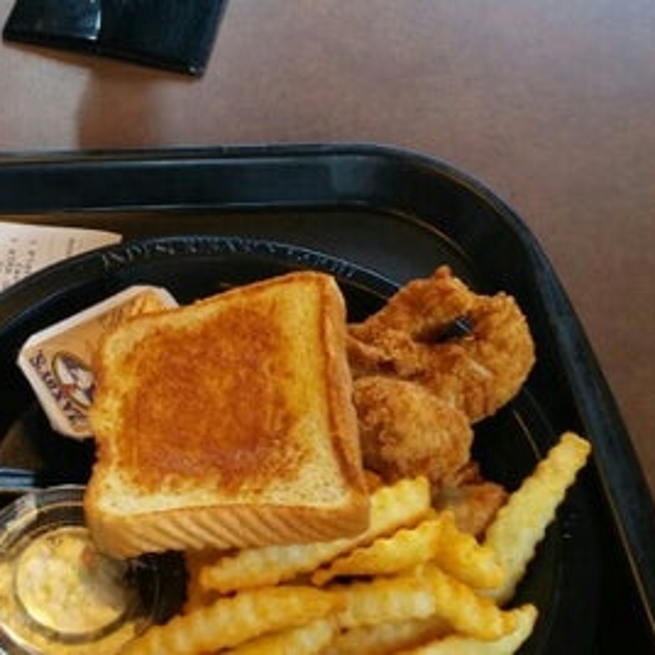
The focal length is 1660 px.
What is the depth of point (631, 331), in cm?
74.7
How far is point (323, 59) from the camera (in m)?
0.86
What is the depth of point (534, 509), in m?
0.59
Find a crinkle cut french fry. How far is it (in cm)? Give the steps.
Position in the image: (316, 553)
Edges: (204, 587), (428, 494)
Span in pixels = sqrt((428 - 204)**2 + (587 - 494)**2) = 243 px
Physical span ~ 8.4 cm
Depth = focal length * physical span / span in pixels = 1660 * 8.4 / 243 = 57.4 cm
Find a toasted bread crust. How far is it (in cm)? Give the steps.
Position in the image: (228, 424)
Edges: (96, 538), (343, 321)
Span in pixels = sqrt((343 - 96)**2 + (538 - 321)**2) = 329 px
Physical span ~ 12.2 cm
Depth = focal length * physical span / span in pixels = 1660 * 12.2 / 329 = 61.6 cm
